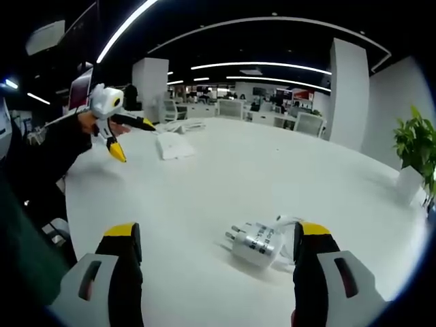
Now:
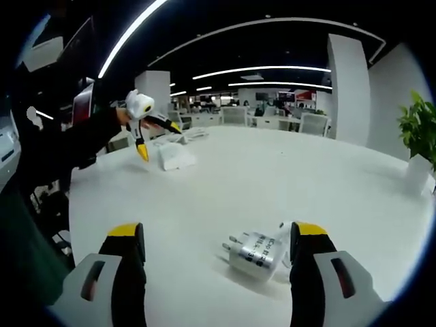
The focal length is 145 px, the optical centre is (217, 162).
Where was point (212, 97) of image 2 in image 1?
[209, 88]
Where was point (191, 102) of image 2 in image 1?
[188, 92]
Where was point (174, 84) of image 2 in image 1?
[172, 72]
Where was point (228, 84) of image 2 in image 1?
[226, 77]
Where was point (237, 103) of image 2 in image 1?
[234, 96]
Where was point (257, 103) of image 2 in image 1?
[254, 97]
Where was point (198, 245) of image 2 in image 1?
[200, 234]
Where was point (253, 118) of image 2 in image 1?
[248, 113]
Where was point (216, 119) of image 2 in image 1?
[212, 110]
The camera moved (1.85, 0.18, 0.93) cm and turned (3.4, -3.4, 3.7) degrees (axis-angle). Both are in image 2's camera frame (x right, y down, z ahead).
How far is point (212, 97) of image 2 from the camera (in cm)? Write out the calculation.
In image 1: (209, 88)
Lens distortion: too large to triangulate
Depth: about 534.9 cm
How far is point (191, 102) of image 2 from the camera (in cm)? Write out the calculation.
In image 1: (188, 92)
Lens distortion: too large to triangulate
Depth: about 538.1 cm
